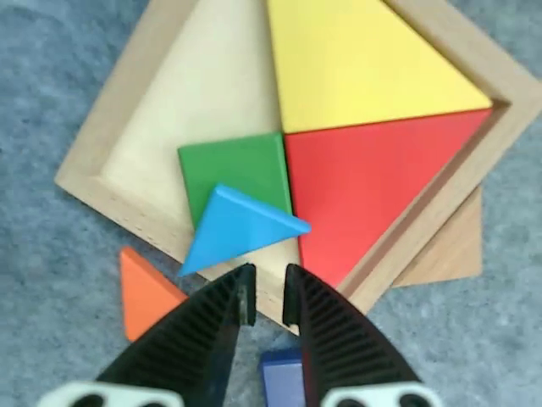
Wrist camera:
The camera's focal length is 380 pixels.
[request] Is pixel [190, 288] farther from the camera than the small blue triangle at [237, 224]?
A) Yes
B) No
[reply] A)
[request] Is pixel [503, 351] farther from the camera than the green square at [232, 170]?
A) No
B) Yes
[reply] B)
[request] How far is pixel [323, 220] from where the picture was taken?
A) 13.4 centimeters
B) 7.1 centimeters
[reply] A)
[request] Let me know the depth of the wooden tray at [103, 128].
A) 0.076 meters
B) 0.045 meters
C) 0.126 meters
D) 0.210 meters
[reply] C)
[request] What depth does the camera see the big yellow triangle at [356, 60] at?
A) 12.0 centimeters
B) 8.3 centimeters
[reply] A)
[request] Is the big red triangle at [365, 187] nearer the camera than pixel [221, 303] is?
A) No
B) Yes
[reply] A)
